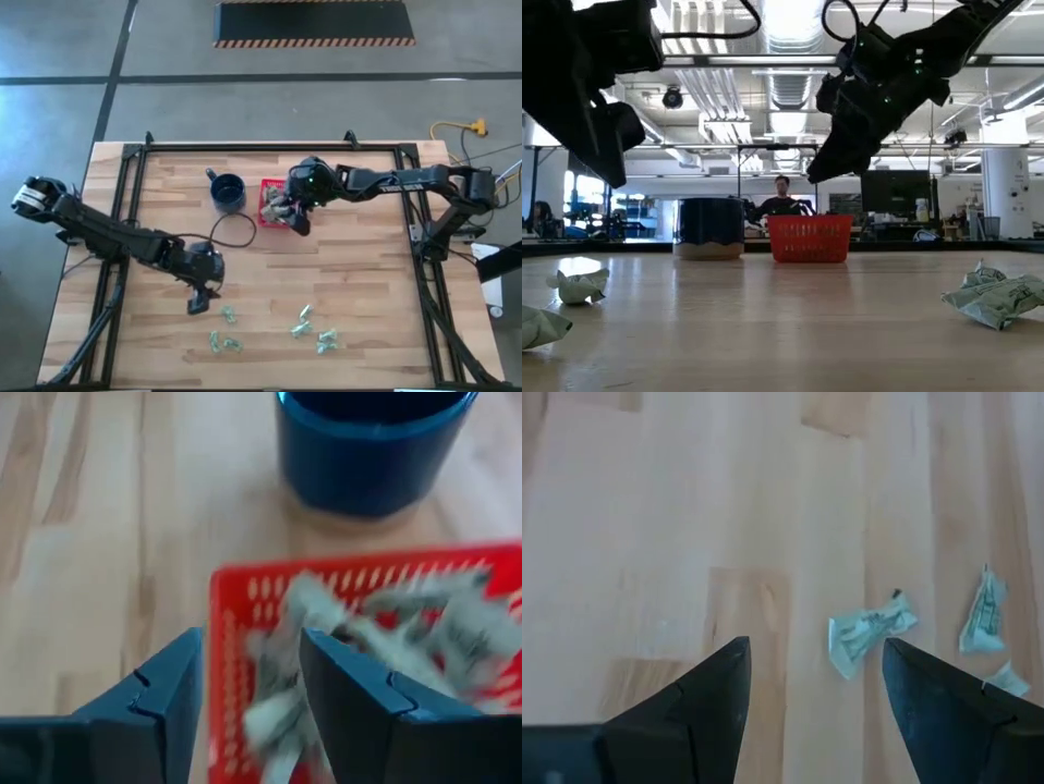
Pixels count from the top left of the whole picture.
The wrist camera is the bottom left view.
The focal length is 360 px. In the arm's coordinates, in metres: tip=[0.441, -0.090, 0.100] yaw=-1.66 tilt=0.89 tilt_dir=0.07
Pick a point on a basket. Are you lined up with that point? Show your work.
Basket: pixel (489, 578)
Where the gripper would land if it went straight down: (276, 694)
Offset right in the image ~ 0.106 m
Offset up in the image ~ 0.049 m
Image right, in the arm's axes = (cos(yaw), sin(yaw)) = (cos(-1.66), sin(-1.66)) = (-0.089, -0.996)
Image up, in the arm's axes = (-sin(yaw), cos(yaw)) = (0.996, -0.089)
Move = offset right * image right + offset up * image up = 0.106 * (-0.089, -0.996) + 0.049 * (0.996, -0.089) = (0.039, -0.110) m
Target = tip + move = (0.441, -0.090) + (0.039, -0.110) = (0.480, -0.200) m
Length of the move = sqrt(0.039**2 + (-0.110)**2) = 0.117 m
Lined up (within 0.02 m)? 0.117 >= 0.02, so no
